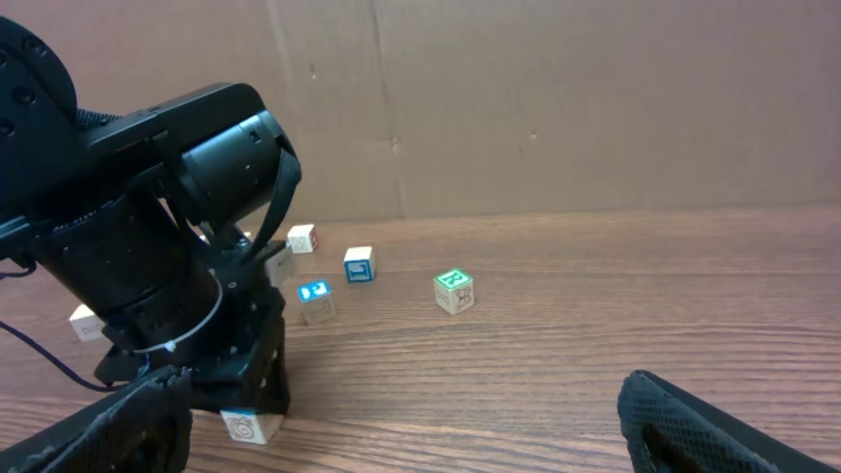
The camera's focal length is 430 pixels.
Query: Pushing the wooden cube at [252, 427] away from the green-faced cube at [454, 283]: left or right, camera view?
1) right
2) left
Result: 2
Query: If a depth image from this camera shows near things brighter, would the wooden cube at [252, 427] appear brighter than the blue-faced cube at [360, 264]?
1) no
2) yes
Result: 2
Query: To find the green-faced cube at [454, 283] in the image after spotting the wooden cube at [252, 427], should I look right or left?
1) right
2) left
Result: 1
Query: Suppose the image is rotated 180 degrees. Which of the wooden cube at [252, 427] or the green-faced cube at [454, 283] would end up nearer the bottom edge?
1) the wooden cube
2) the green-faced cube
Result: 2
Query: Compared with the wooden cube at [252, 427], does the blue-faced cube at [360, 264] have more room between it and the photo's top edge?
1) yes
2) no
Result: 2
Query: If a background remover erased everything farther away than the nearer of the blue-faced cube at [360, 264] and the wooden cube at [252, 427], would the blue-faced cube at [360, 264] survive?
1) no
2) yes
Result: 1
